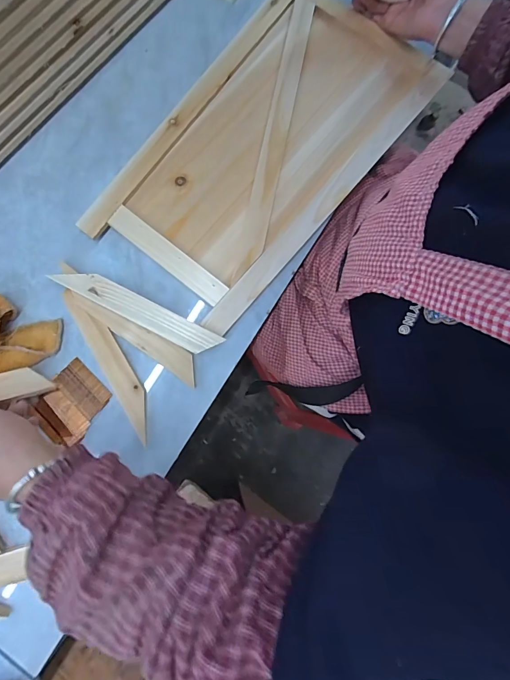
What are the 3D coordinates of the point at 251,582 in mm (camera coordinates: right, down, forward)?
(-5, 139, 242)

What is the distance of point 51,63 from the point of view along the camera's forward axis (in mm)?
309

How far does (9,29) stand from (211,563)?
463 mm

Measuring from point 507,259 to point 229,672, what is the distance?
9.90 inches

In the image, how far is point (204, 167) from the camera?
1.257 ft

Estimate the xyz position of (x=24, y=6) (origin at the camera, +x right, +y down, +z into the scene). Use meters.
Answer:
(-0.211, -0.306, 0.244)

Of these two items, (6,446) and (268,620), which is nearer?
(268,620)

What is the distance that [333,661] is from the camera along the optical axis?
0.198 meters

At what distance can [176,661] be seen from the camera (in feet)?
0.761

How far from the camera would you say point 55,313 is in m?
0.366

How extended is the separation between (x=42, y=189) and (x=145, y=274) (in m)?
0.165

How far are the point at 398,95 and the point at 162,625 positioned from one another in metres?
0.566

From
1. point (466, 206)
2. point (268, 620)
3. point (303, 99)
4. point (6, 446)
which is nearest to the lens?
point (466, 206)

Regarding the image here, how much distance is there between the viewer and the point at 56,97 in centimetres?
34.7

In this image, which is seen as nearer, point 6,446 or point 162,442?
point 6,446

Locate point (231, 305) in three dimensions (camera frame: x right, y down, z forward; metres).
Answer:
(-0.028, -0.043, 0.376)

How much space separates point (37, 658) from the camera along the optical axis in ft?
1.200

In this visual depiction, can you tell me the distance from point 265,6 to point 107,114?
0.256 metres

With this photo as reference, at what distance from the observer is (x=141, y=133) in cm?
38.3

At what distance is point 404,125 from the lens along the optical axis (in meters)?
0.413

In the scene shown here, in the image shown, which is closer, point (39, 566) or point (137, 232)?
point (39, 566)

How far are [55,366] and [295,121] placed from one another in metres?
0.404

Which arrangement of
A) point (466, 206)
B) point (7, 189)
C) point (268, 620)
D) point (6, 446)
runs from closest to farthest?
point (466, 206) → point (268, 620) → point (6, 446) → point (7, 189)
